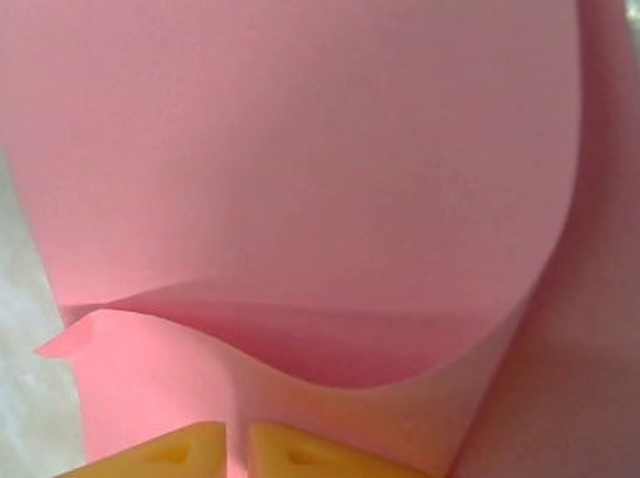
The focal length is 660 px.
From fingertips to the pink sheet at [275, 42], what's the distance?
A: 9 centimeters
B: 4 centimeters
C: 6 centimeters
C
